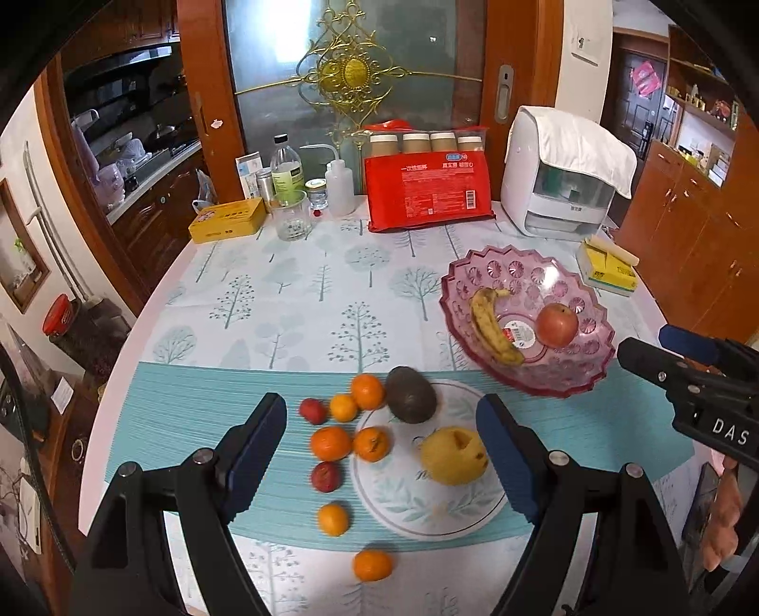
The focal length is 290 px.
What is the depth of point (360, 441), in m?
0.29
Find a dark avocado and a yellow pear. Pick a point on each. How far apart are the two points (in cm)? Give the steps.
Dark avocado: pixel (409, 396), depth ≈ 30.9 cm
Yellow pear: pixel (454, 458), depth ≈ 25.5 cm
Offset in the image plane ≈ 6.6 cm
Depth offset = 30.9 - 25.5 = 5.4 cm
Distance = √(offset in the image plane² + depth offset²) = √(6.6² + 5.4²) = 8.5 cm
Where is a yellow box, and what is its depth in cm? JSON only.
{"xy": [236, 219], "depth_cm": 57.8}
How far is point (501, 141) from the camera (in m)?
0.58
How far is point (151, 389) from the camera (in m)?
0.36
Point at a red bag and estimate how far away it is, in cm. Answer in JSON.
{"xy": [433, 186], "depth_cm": 53.5}
